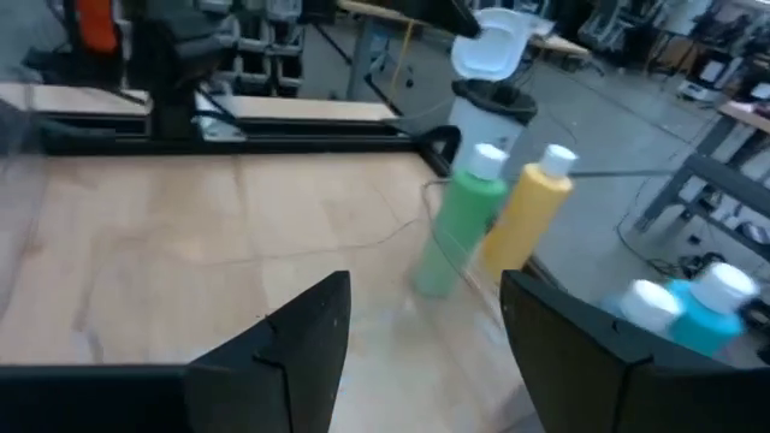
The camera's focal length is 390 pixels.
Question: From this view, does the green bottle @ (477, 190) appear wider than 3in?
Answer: no

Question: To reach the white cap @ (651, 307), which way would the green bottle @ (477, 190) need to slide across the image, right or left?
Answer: right

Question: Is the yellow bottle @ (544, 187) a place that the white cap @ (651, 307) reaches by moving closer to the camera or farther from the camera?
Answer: farther

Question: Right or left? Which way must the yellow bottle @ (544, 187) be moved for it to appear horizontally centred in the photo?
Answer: left

